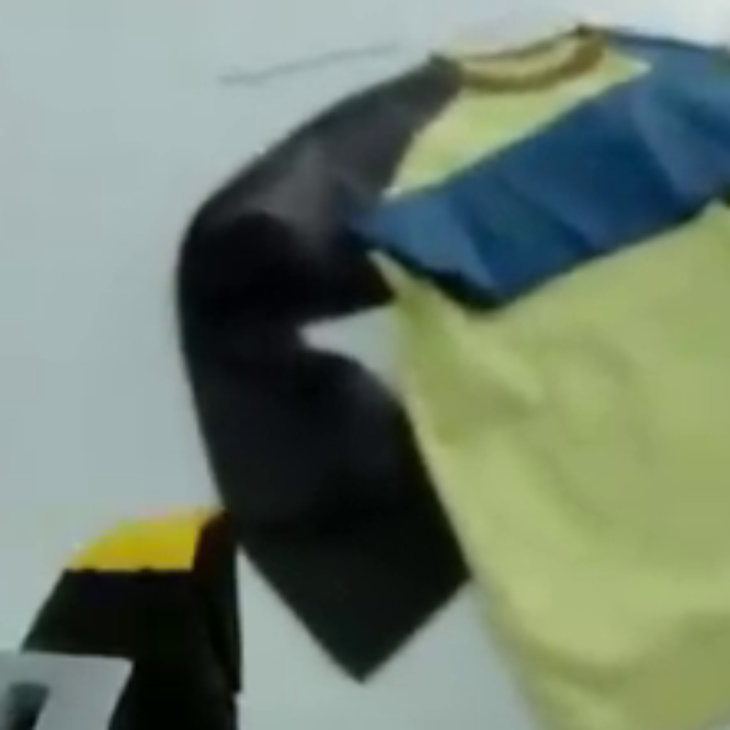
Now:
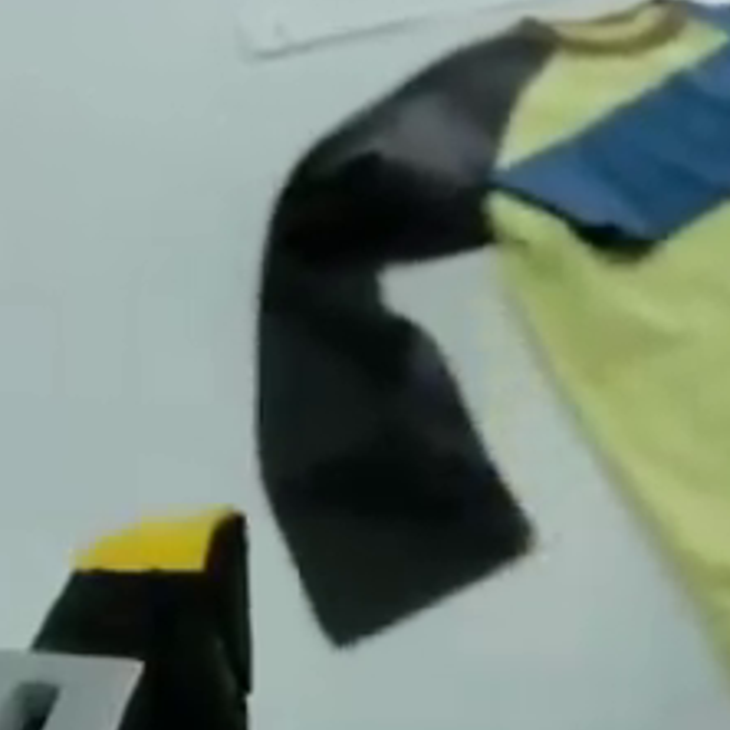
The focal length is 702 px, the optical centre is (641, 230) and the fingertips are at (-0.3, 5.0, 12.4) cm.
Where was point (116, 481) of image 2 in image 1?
[56, 519]
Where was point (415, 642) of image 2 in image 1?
[313, 711]
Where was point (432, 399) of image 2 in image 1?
[377, 433]
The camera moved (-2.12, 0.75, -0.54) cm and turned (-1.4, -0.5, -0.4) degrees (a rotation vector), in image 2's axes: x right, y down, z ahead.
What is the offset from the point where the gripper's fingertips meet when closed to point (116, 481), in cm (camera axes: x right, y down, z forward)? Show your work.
Match in image 1: (56, 519)
Lens distortion: too large to triangulate
Depth ≈ 21.1 cm
Right of the camera ≈ -21.3 cm
Down from the camera ≈ 10.2 cm
Offset = (right, down, depth) - fingertips = (-21.3, 10.2, 21.1) - (-0.3, 5.0, 12.4) = (-21.0, 5.2, 8.7) cm
Would closing now pinch that exact spot? no
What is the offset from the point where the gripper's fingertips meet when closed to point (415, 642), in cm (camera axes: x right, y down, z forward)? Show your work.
Match in image 1: (313, 711)
Lens distortion: too large to triangulate
Depth ≈ 19.8 cm
Right of the camera ≈ -7.6 cm
Down from the camera ≈ 13.9 cm
Offset = (right, down, depth) - fingertips = (-7.6, 13.9, 19.8) - (-0.3, 5.0, 12.4) = (-7.3, 8.9, 7.4) cm
Would closing now pinch that exact spot? no
